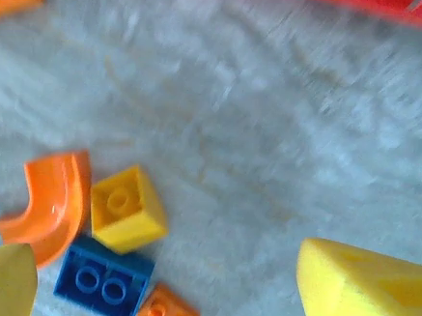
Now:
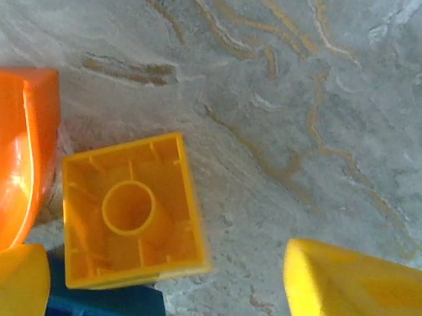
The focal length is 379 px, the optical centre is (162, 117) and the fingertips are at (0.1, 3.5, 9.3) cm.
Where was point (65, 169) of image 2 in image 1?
[91, 192]
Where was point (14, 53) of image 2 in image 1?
[68, 144]
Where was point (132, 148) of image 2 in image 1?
[117, 176]
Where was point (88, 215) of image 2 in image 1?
[102, 210]
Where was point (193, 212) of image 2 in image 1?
[145, 196]
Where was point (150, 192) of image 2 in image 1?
[125, 192]
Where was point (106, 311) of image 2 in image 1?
[123, 266]
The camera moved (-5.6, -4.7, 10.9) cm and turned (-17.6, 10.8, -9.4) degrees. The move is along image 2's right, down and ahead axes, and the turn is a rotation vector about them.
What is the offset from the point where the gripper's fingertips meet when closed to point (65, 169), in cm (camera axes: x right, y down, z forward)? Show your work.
Match in image 1: (91, 192)
Lens distortion: small
Without the rotation = (91, 192) rotated by (17.6, -10.8, 9.4) degrees = (12, 56)
Shift in y = 56 − 169 = -113 px
Pixels from centre = 56 − 117 = -61 px
Depth = (focal length × move down − pixels from centre × move ahead) ÷ shift = (379 × (-4.7) − (-61) × 10.9) ÷ (-113) = (-1781.3 − (-664.9)) ÷ (-113) = -1116.4 ÷ (-113) = 9.9 cm
Right of the camera = (x − centre x) × depth ÷ focal length = (65 − 162) × 9.9 ÷ 379 = -2.5 cm
Down from the camera = (y − centre y) × depth ÷ focal length = (169 − 117) × 9.9 ÷ 379 = 1.4 cm
From the fingertips = (right, down, depth) − fingertips = (-2.5, 1.4, 9.9) − (0.1, 3.5, 9.3) = (-2.6, -2.1, 0.6) cm
Is that point where the fingertips would close? maybe
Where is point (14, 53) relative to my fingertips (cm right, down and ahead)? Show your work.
Match in image 1: (68, 144)
Lens distortion: small
Without the rotation = (68, 144) rotated by (17.6, -10.8, 9.4) degrees = (-11, 0)
Shift in y = 0 − 53 = -53 px
Pixels from centre = 0 − 117 = -117 px
Depth = (focal length × move down − pixels from centre × move ahead) ÷ shift = (379 × (-4.7) − (-117) × 10.9) ÷ (-53) = (-1781.3 − (-1275.3)) ÷ (-53) = -506 ÷ (-53) = 9.5 cm
Right of the camera = (x − centre x) × depth ÷ focal length = (14 − 162) × 9.5 ÷ 379 = -3.7 cm
Down from the camera = (y − centre y) × depth ÷ focal length = (53 − 117) × 9.5 ÷ 379 = -1.6 cm
From the fingertips = (right, down, depth) − fingertips = (-3.7, -1.6, 9.5) − (0.1, 3.5, 9.3) = (-3.8, -5.1, 0.2) cm
Is that point where the fingertips would close? no
